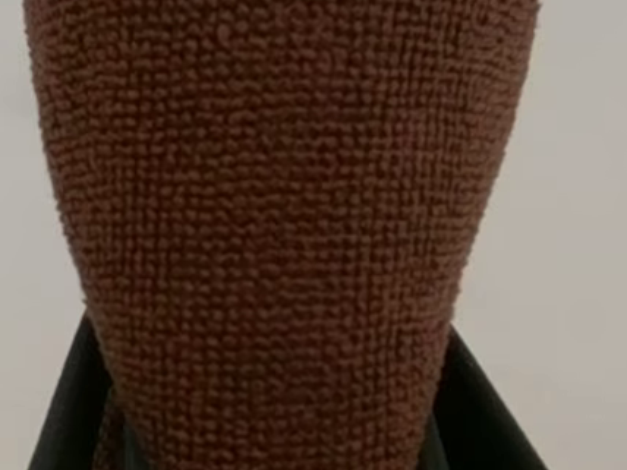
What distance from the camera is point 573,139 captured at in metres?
0.412

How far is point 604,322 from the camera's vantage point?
35.6cm

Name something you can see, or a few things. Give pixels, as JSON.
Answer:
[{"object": "brown towel roll", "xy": [279, 173]}]

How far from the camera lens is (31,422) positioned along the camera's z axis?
1.083 feet

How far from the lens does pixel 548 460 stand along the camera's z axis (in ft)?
1.059

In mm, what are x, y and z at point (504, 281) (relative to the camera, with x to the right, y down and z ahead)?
(70, 18, 369)

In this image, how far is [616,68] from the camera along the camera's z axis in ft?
1.431

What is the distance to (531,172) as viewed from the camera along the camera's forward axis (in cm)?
40.3

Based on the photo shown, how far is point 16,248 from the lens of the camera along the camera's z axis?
0.381 m

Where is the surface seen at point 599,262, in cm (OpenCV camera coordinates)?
(10.5, 1.1, 37.3)

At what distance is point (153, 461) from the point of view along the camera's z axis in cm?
8.6
